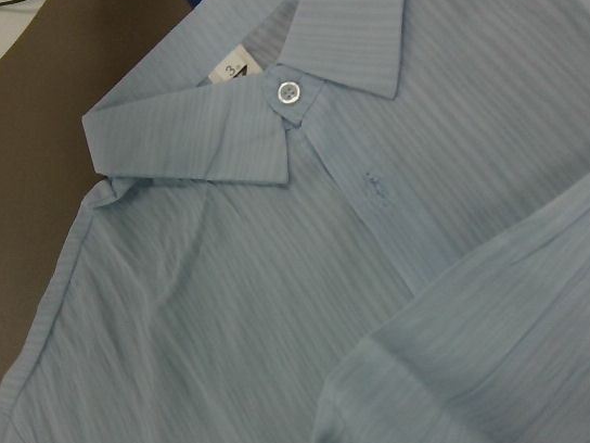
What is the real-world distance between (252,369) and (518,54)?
0.190m

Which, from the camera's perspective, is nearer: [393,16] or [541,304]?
[541,304]

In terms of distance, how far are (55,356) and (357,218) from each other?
19.4cm

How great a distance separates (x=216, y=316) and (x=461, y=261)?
0.123 meters

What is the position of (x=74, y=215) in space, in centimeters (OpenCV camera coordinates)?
(-13.3, -0.4, 29.7)

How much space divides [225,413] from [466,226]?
0.145m

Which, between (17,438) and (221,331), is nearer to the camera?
(221,331)

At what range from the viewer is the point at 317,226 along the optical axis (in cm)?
24.5

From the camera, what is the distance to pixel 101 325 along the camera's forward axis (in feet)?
0.915

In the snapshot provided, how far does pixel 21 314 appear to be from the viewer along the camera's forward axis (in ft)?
0.986

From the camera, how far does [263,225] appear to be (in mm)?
255

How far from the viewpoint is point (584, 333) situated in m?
0.197

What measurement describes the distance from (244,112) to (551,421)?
0.651 ft

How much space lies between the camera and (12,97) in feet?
1.081

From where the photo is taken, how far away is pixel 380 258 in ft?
0.762

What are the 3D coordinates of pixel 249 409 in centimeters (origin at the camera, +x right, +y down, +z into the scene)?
(-2.2, 9.1, 24.1)

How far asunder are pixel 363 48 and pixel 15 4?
1.382ft

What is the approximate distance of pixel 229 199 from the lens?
0.263 metres

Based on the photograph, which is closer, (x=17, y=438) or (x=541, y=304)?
(x=541, y=304)

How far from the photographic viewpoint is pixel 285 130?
0.258m

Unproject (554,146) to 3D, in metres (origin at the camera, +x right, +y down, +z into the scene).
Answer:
(0.109, -0.032, 0.215)

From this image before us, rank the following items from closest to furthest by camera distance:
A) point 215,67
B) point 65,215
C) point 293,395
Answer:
point 293,395
point 215,67
point 65,215

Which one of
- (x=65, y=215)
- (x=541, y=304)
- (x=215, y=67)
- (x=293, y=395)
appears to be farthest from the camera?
(x=65, y=215)
